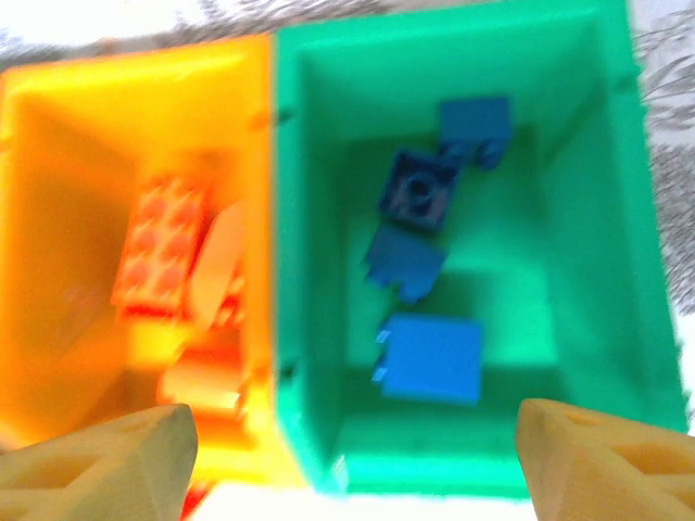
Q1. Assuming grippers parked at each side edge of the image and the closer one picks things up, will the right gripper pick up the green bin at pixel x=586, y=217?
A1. Yes.

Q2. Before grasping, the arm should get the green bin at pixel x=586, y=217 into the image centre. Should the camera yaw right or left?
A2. Right.

